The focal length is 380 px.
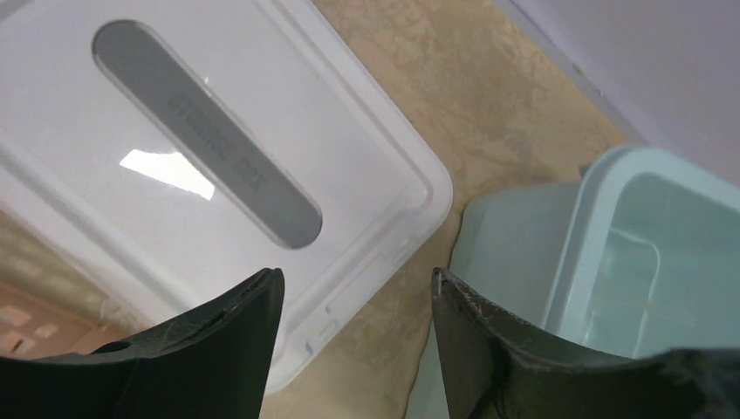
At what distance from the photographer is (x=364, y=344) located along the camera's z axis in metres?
0.282

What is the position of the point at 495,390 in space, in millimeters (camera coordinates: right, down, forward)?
(24, 35, 74)

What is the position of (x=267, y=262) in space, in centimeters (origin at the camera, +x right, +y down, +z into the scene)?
(-7.0, 3.2, 24.2)

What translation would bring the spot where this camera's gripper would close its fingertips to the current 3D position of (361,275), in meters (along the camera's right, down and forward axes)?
(-0.002, 0.019, 0.116)

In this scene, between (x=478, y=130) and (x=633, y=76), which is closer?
(x=478, y=130)

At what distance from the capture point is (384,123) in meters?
0.260

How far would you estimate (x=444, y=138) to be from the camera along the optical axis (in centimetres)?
29.2

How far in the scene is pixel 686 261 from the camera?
0.966 feet

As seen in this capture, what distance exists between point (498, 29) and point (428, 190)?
0.148 meters

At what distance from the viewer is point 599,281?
34.2cm

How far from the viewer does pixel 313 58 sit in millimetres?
244

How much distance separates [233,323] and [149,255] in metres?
0.159

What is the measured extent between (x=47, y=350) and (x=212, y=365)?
0.164 m

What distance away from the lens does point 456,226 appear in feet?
0.982

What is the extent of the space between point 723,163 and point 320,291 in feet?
1.297

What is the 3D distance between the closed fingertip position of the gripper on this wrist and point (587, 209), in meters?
0.103

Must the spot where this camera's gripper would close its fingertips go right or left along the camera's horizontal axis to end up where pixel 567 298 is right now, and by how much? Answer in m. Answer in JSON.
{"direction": "right", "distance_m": 0.089}

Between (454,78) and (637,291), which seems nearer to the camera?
(454,78)

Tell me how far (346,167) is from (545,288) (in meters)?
0.144

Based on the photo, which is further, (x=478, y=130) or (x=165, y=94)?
(x=478, y=130)

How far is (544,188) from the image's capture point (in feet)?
0.702

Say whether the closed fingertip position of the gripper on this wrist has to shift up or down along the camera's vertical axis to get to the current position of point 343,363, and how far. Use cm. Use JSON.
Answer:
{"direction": "down", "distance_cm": 8.7}

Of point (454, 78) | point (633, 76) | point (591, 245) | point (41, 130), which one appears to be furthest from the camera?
point (633, 76)

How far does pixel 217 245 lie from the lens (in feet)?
0.761

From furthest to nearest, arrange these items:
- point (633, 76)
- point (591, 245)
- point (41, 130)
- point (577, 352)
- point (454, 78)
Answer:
1. point (633, 76)
2. point (454, 78)
3. point (41, 130)
4. point (591, 245)
5. point (577, 352)

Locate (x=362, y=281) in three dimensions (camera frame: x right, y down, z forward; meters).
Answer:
(-0.009, 0.048, 0.265)

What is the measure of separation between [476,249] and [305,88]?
0.157 metres
